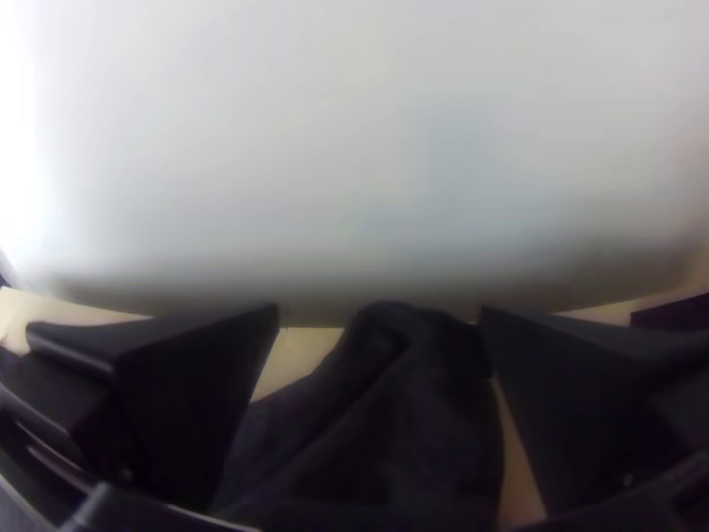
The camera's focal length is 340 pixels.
How far is the surface at (593,243) from the surface at (498,112) in centimetres?
Answer:
The distance is about 18.4 centimetres.
I want to know how far the surface at (285,30) is from the camera. Report lengths in centimetres.
Answer:
The depth is 18.7 centimetres.
Quick one: depth of the surface at (593,243) in centimetres?
Answer:
It's roughly 28.5 centimetres from the lens.
How far into the scene is the surface at (660,151), counting from the camera in centimetres?
Answer:
Estimated at 19.8 centimetres.
For the surface at (498,112) and the surface at (252,456), whose distance to the camera is larger?
Answer:
It would be the surface at (498,112).
Please tell me the depth of the surface at (182,175) as seen from the camera. Report lengths in centimetres.
Answer:
The surface at (182,175) sits about 29.1 centimetres away.
